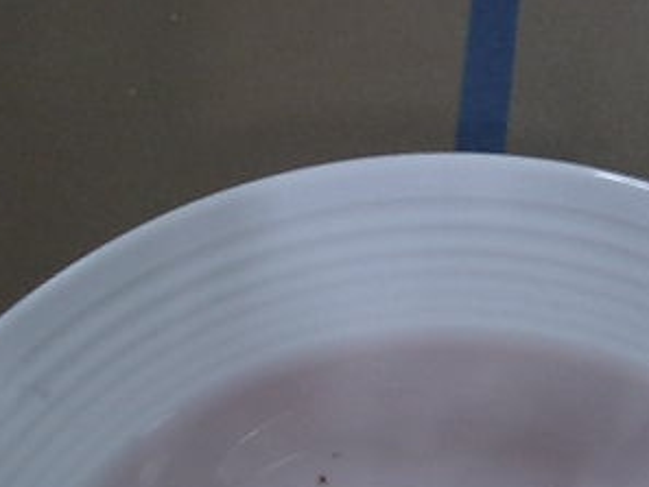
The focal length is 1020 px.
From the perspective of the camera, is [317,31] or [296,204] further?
[317,31]

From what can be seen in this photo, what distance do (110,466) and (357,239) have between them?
0.182ft

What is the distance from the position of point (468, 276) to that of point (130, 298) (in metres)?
0.06

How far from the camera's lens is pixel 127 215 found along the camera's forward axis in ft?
0.66

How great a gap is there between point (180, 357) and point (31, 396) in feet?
0.08

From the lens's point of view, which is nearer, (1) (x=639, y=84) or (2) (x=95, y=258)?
(2) (x=95, y=258)

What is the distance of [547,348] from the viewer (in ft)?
0.55

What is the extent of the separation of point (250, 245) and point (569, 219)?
0.05m

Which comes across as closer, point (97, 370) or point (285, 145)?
point (97, 370)

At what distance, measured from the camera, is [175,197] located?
20.2 cm

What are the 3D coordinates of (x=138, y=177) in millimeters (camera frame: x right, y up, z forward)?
(-37, 13, 203)

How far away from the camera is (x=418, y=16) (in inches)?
8.10

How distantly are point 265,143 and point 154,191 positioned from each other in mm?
24

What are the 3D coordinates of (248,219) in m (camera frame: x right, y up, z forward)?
(-0.012, 0.004, 0.166)

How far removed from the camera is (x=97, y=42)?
0.682ft

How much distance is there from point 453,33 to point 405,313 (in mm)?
66

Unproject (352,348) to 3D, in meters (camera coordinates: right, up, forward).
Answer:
(0.005, -0.018, 0.170)

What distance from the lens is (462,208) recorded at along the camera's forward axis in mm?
166

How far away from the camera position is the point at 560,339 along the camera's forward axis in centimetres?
16.7

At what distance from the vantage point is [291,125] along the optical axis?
203 millimetres

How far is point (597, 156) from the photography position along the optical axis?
0.20 m
